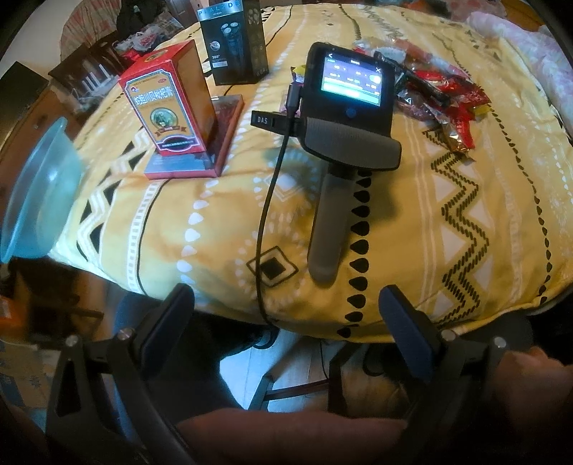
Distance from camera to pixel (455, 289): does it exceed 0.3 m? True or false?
False

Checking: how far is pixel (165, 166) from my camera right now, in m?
0.273

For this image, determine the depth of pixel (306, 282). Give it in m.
0.207

